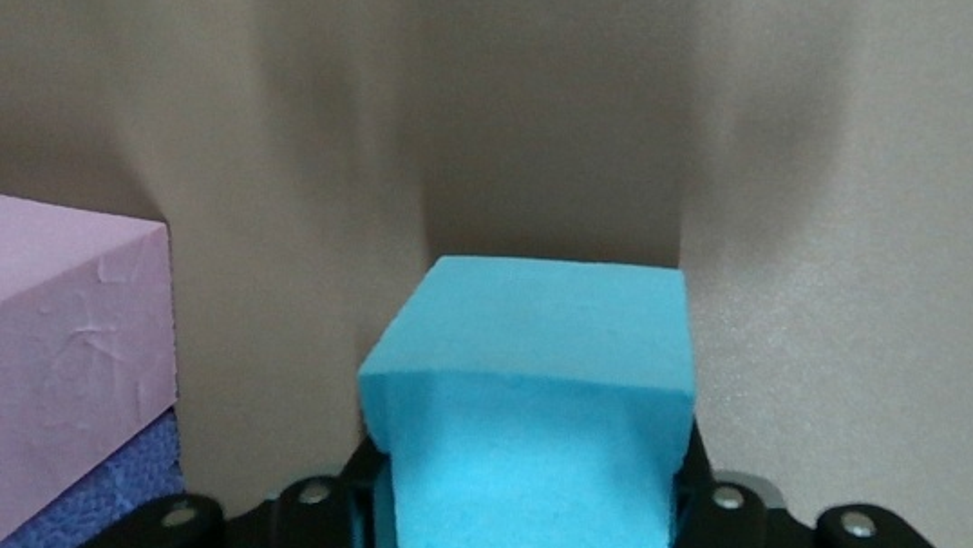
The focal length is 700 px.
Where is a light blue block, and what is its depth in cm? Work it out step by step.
Location: (529, 384)
Edges: (373, 437), (688, 437)
Span in the image = 688 - 373 = 315 px
Actual span: about 5.5 cm
Distance from the camera = focal length * actual span / span in the image = 700 * 5.5 / 315 = 12.2 cm
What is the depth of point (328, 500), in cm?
11.4
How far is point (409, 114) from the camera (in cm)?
18.1
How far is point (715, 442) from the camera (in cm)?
19.4
